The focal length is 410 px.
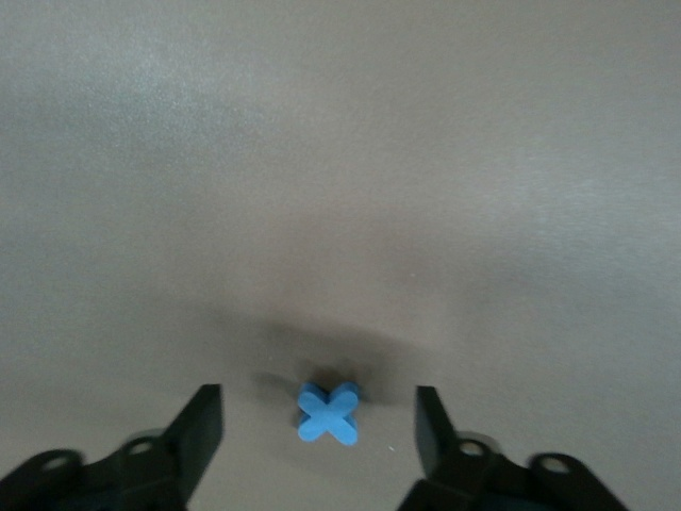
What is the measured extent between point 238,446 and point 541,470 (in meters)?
0.125

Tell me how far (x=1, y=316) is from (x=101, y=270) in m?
0.049

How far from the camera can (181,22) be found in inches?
5.71

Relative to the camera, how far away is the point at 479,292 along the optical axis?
16.0 cm

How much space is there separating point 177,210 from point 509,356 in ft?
0.468

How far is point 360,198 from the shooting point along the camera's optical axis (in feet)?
0.508

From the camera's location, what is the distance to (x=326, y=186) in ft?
0.507

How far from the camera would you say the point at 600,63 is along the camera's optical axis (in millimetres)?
142

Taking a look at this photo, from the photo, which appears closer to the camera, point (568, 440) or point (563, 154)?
point (563, 154)

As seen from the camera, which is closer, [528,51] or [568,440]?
[528,51]

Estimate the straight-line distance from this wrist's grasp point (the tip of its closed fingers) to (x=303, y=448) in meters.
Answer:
0.024

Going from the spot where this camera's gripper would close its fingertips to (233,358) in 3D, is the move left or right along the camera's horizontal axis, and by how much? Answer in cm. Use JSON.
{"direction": "left", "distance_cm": 3.5}

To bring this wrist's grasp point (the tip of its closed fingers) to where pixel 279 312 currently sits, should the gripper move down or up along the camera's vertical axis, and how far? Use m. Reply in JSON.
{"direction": "up", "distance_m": 0.041}

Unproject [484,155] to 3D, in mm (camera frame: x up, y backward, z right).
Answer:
(38, -150, 51)

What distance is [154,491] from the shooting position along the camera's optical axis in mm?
86

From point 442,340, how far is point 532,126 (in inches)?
3.41

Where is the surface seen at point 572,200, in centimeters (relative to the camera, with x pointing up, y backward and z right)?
(2.2, -15.1, 8.5)

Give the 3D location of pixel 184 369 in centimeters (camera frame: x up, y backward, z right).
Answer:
(-4.6, -17.1, -6.6)

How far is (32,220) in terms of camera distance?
0.530ft

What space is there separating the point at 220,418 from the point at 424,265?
0.097 meters

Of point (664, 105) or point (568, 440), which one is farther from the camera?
point (568, 440)

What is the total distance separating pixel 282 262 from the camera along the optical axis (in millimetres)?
161

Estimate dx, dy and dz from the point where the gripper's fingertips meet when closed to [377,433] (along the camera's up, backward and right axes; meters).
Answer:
(-0.011, -0.010, 0.024)

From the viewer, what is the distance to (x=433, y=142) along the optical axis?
0.150 meters

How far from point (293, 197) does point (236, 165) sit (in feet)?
0.079
